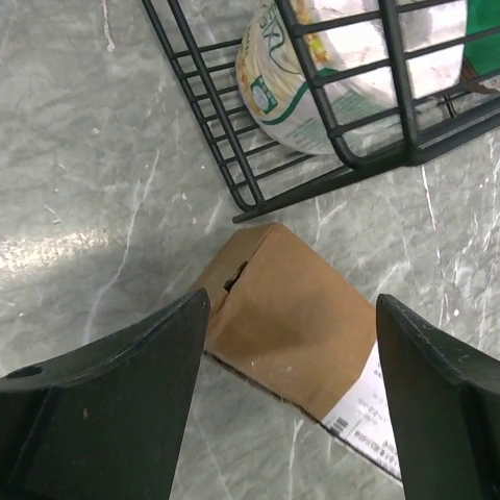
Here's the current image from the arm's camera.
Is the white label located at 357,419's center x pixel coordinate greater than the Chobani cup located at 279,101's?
yes

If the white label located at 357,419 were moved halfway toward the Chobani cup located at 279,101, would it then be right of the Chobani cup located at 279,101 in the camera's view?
yes

